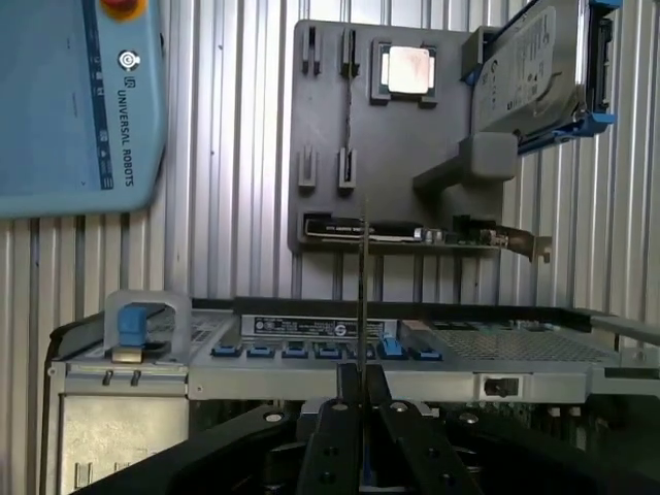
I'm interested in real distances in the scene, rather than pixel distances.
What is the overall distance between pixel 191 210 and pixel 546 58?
1.026 ft

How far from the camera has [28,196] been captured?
334 mm

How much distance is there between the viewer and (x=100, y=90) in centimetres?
33.6

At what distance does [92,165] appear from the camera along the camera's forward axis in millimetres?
340

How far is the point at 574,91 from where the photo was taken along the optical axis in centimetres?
25.9

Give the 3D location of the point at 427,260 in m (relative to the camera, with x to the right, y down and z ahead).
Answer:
(0.096, 0.008, 0.398)

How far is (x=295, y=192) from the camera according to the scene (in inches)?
14.94

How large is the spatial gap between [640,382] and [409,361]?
149 millimetres

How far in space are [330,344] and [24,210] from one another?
0.279m

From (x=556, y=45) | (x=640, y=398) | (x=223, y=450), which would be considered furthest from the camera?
(x=640, y=398)

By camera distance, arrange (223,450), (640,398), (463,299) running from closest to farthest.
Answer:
(223,450)
(640,398)
(463,299)

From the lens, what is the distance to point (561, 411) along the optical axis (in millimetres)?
383

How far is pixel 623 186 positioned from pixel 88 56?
0.519 metres

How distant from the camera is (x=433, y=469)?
77 millimetres

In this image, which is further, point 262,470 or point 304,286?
point 304,286

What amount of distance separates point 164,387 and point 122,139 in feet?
0.735

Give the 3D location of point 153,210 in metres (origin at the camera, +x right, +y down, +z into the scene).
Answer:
(-0.162, -0.038, 0.371)

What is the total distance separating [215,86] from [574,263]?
39.4 centimetres

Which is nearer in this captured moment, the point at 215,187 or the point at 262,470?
the point at 262,470

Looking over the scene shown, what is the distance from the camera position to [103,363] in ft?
0.697

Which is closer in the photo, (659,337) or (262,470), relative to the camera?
(262,470)

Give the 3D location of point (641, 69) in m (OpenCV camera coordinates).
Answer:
(0.323, -0.189, 0.414)

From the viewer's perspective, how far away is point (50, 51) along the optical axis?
0.333 metres
